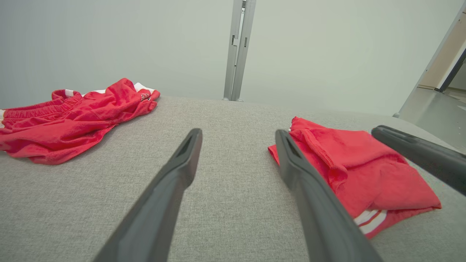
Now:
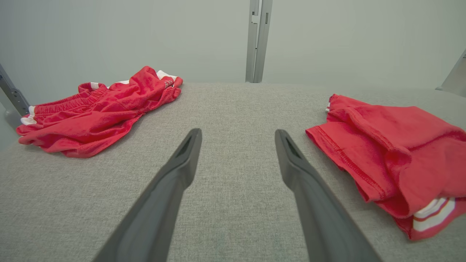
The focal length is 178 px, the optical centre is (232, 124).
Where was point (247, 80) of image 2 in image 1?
[225, 96]
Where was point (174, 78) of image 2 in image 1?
[151, 91]
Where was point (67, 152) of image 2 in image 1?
[34, 158]
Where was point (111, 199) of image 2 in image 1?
[76, 206]
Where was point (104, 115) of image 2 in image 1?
[77, 123]
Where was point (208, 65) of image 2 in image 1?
[188, 80]
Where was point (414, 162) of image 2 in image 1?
[352, 178]
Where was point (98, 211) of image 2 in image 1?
[62, 217]
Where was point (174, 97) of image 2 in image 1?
[149, 110]
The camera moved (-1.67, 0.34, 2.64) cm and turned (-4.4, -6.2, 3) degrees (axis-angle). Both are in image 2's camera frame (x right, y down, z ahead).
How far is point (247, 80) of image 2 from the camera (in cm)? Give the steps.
In image 1: (225, 96)
Lens distortion: small
Without the rotation = (225, 96) rotated by (4.4, 6.2, -3) degrees = (242, 82)
Shift in x = 242 - 247 = -5 px, too small to triangulate
Depth by eye ≈ 77.5 cm
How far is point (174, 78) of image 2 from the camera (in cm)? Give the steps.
In image 1: (151, 91)
Lens distortion: small
Without the rotation = (151, 91) rotated by (4.4, 6.2, -3) degrees = (170, 82)
Shift in x = 170 - 174 = -4 px, too small to triangulate
Depth by eye ≈ 43.5 cm
